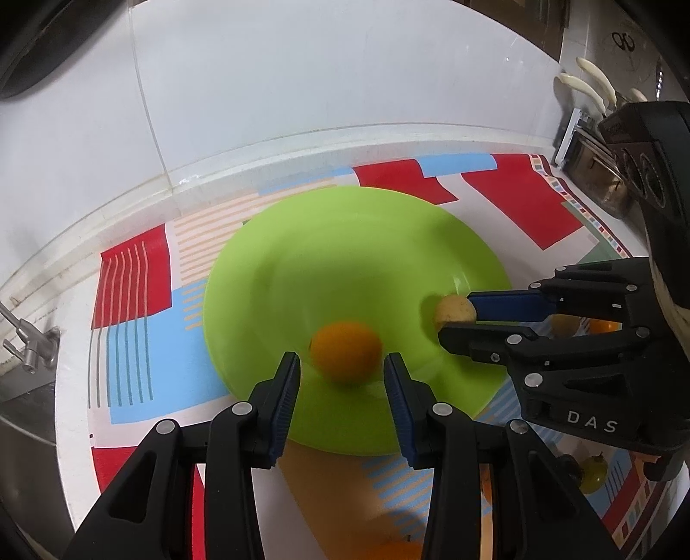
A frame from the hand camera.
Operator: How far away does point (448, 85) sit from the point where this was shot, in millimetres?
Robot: 236 millimetres.
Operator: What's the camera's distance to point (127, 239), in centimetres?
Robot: 20.2 centimetres.
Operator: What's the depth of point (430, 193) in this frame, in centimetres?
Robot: 27.0 centimetres.
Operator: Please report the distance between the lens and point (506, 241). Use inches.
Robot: 9.1 inches.
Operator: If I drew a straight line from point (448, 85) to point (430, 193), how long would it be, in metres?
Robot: 0.156 metres.
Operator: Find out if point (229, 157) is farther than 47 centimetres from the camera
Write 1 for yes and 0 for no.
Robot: 0
